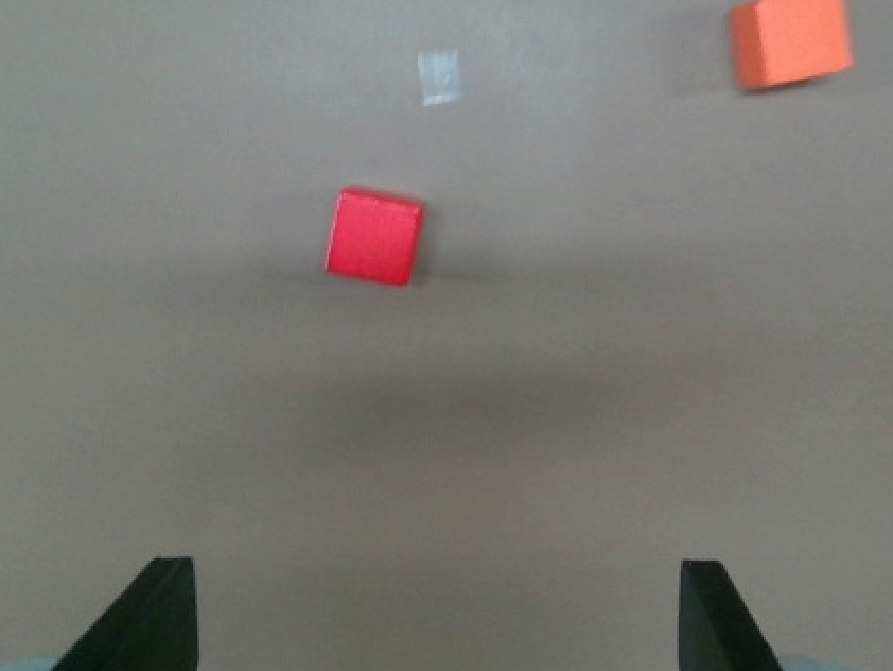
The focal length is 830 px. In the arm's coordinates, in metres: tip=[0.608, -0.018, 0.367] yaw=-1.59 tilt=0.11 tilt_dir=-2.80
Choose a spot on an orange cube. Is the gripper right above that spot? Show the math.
Orange cube: at (790, 35)
Where the gripper would land: (454, 256)
Offset right in the picture ≈ 0.198 m
Offset up in the picture ≈ 0.131 m
Picture right, in the arm's axes = (cos(yaw), sin(yaw)) = (cos(-1.59), sin(-1.59)) = (-0.019, -1.000)
Picture up, in the arm's axes = (-sin(yaw), cos(yaw)) = (1.000, -0.019)
Move = offset right × picture right + offset up × picture up = 0.198 × (-0.019, -1.000) + 0.131 × (1.000, -0.019) = (0.127, -0.200) m
New position = tip + move = (0.608, -0.018) + (0.127, -0.200) = (0.735, -0.218) m
Length of the move = √(0.127² + (-0.200)²) = 0.237 m
Lined up (within 0.02 m)? 0.237 ≥ 0.02, so no
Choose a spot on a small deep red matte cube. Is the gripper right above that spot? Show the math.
Small deep red matte cube: at (374, 228)
Where the gripper would land: (454, 256)
Offset right in the picture ≈ -0.045 m
Offset up in the picture ≈ 0.027 m
Picture right, in the arm's axes = (cos(yaw), sin(yaw)) = (cos(-1.59), sin(-1.59)) = (-0.019, -1.000)
Picture up, in the arm's axes = (-sin(yaw), cos(yaw)) = (1.000, -0.019)
Move = offset right × picture right + offset up × picture up = -0.045 × (-0.019, -1.000) + 0.027 × (1.000, -0.019) = (0.028, 0.044) m
New position = tip + move = (0.608, -0.018) + (0.028, 0.044) = (0.636, 0.026) m
Length of the move = √(0.028² + 0.044²) = 0.052 m
Lined up (within 0.02 m)? 0.052 ≥ 0.02, so no
